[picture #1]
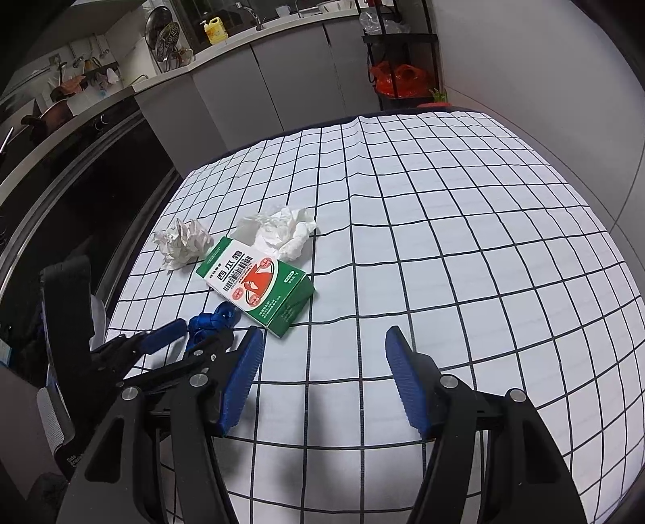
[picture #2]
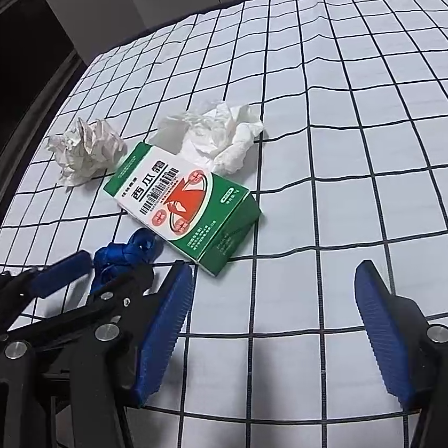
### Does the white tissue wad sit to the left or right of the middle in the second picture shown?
Left.

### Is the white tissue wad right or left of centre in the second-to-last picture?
Left.

